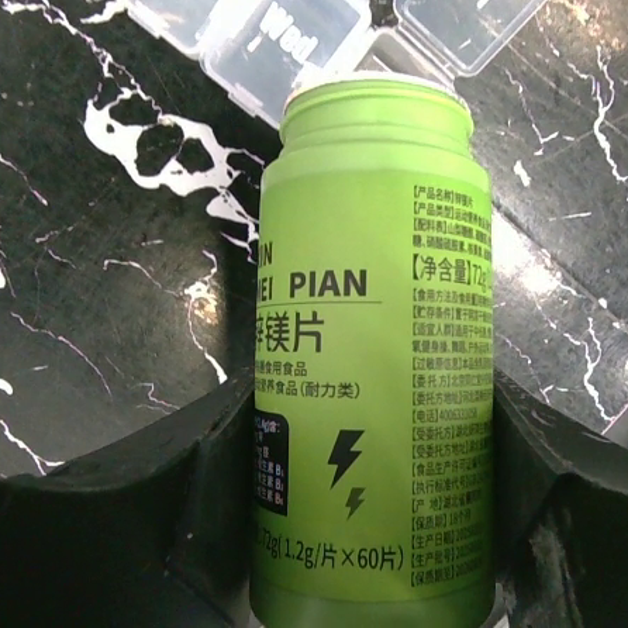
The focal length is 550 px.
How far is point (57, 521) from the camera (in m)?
0.048
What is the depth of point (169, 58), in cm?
15.2
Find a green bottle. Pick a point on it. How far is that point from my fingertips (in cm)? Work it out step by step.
Where the fingertips would meet: at (373, 366), depth ≈ 14.9 cm
Green bottle: at (373, 444), depth ≈ 9.2 cm
Forward = object depth - fingertip depth = 9.2 - 14.9 = -5.7 cm
Right of the fingertips ≈ 0.1 cm
Down from the fingertips ≈ 0.6 cm
Straight-line distance = sqrt(forward^2 + right^2 + down^2) = sqrt((-5.7)^2 + 0.1^2 + 0.6^2) = 5.7 cm
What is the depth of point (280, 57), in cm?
13.6
